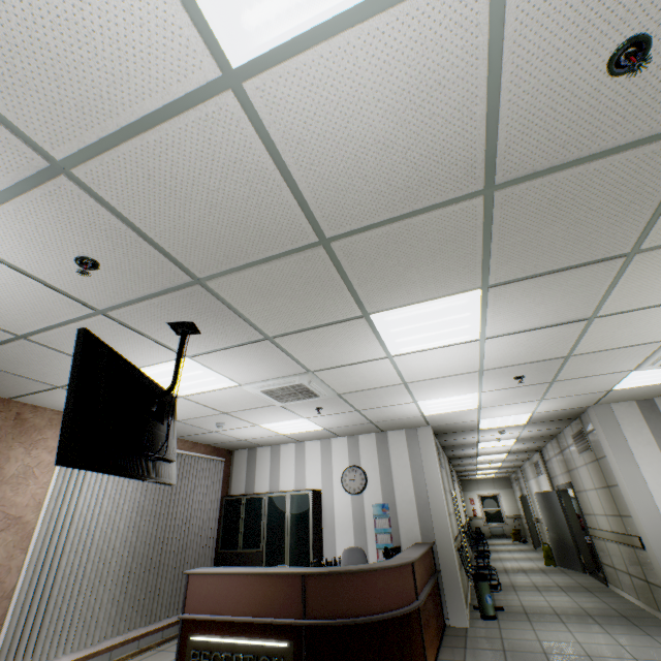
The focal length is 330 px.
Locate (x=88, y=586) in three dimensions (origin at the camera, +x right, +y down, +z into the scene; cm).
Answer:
(-351, 370, 479)

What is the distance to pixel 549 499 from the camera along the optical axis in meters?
10.2

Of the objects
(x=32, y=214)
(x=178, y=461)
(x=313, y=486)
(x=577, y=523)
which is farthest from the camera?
(x=577, y=523)

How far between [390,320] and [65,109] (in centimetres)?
253

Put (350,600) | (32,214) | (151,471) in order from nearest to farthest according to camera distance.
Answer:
(32,214) < (151,471) < (350,600)

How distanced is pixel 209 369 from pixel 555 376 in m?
4.71

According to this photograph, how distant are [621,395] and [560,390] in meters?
1.36

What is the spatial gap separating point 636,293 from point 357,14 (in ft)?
10.4

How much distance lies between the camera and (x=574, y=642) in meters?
4.64

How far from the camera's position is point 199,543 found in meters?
6.75

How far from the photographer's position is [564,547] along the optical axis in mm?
9695

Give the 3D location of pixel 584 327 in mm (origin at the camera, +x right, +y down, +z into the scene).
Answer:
(2628, -27, 3426)

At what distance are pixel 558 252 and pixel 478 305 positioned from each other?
728 mm

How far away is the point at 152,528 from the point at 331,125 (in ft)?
23.2

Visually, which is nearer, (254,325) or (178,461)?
(254,325)

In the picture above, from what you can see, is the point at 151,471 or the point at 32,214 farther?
the point at 151,471

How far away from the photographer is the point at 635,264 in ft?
8.26

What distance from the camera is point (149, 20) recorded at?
1166 mm

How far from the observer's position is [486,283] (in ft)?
8.73

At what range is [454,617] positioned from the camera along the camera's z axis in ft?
18.3

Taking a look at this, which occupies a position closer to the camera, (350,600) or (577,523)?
(350,600)

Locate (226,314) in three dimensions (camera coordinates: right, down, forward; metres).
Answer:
(-0.90, -0.14, 2.86)

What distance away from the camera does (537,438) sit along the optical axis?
906 cm
